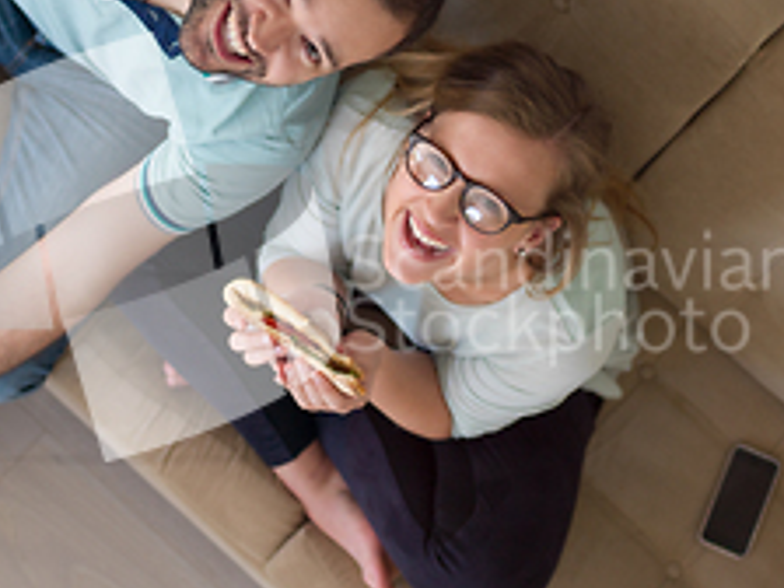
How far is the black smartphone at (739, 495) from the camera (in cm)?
177.9
